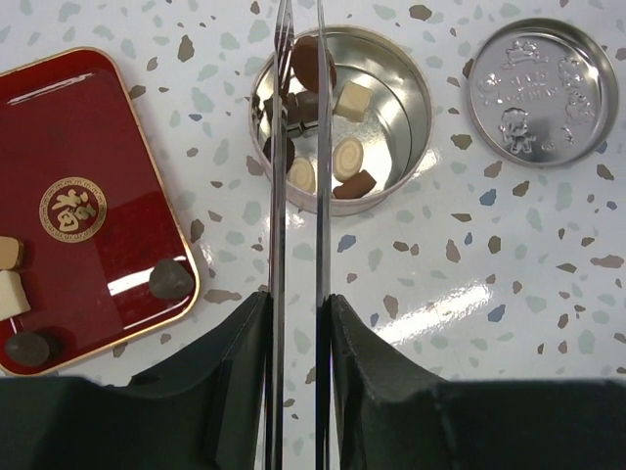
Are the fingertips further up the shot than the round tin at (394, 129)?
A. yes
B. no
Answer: B
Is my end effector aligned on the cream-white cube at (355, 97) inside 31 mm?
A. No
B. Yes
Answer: A
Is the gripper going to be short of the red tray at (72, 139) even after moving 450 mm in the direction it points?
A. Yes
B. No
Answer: B
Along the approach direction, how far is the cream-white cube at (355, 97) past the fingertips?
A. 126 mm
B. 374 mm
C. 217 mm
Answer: C
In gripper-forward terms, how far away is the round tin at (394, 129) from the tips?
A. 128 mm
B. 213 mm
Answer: B
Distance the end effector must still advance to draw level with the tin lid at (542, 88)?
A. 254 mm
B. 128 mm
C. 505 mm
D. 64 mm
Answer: A
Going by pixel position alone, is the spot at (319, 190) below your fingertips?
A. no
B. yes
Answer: A
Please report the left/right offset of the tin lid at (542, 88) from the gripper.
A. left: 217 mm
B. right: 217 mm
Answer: B
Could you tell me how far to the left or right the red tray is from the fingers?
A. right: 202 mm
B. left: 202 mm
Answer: B
